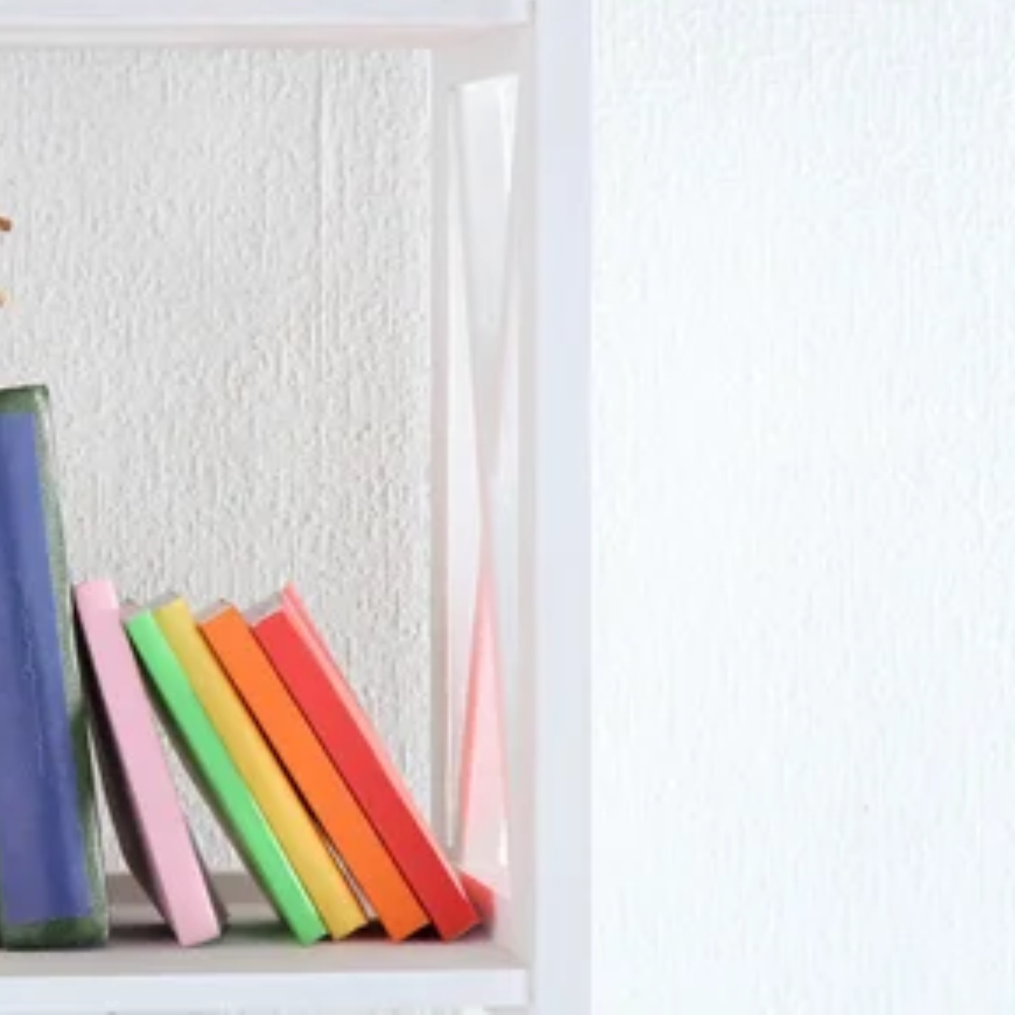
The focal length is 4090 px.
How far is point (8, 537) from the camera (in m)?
1.510
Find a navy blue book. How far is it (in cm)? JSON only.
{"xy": [19, 670], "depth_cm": 151.2}
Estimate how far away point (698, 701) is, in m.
1.751
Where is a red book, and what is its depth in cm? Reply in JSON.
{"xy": [362, 761], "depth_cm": 153.9}
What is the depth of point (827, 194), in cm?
175.6
